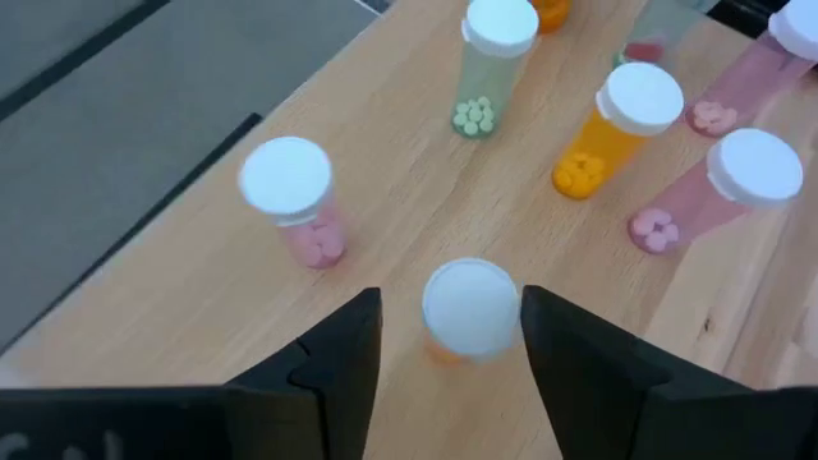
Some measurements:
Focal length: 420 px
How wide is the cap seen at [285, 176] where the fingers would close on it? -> Best guess: 25mm.
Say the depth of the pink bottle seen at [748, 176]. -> It's roughly 129mm from the lens.
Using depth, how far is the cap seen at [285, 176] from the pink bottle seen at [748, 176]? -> Estimated: 143mm.
